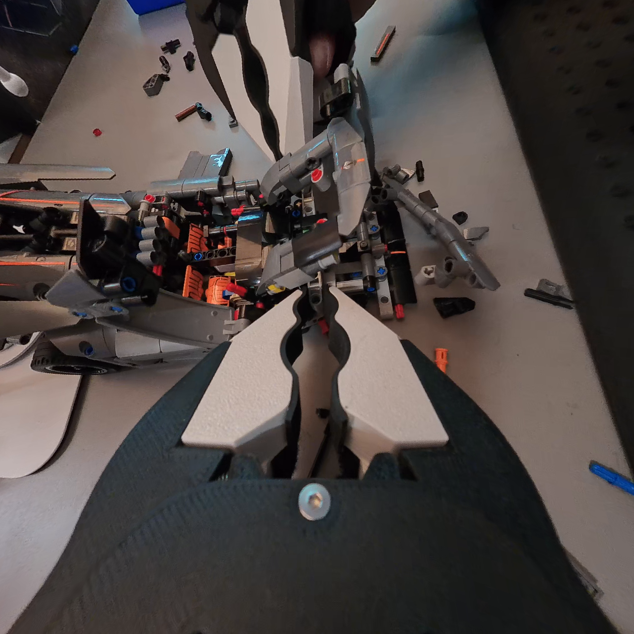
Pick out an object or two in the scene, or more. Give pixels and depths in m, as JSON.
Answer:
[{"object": "dark grey curved panel", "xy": [308, 254], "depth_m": 0.118}, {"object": "blue pin", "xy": [610, 476], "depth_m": 0.123}, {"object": "pale table", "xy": [480, 377], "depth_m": 0.150}, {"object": "dark perforated mat", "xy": [566, 171], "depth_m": 0.166}, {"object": "loose grey curved assembly", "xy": [442, 233], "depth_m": 0.143}, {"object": "light grey beam", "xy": [317, 286], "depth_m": 0.136}]

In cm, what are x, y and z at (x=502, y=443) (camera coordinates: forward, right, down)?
(6.2, 4.3, 3.0)

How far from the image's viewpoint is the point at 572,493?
0.13 meters

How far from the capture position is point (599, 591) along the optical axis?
0.369 ft

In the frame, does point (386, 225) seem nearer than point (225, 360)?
No

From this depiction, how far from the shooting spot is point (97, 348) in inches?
5.65

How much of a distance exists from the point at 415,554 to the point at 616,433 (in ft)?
0.53

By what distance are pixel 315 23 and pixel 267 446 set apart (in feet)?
0.68

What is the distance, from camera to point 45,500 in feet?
0.56

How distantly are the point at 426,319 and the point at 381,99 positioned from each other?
0.21m

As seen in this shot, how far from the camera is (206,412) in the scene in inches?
2.75

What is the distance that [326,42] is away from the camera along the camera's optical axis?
0.15 m

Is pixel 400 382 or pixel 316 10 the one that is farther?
pixel 316 10

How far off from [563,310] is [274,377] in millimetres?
174

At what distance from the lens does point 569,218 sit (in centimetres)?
16.1

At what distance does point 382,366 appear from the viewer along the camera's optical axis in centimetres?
8.4

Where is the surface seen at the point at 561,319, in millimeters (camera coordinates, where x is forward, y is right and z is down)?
(153, 141, 2)

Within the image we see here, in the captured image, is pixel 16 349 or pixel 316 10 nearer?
pixel 316 10
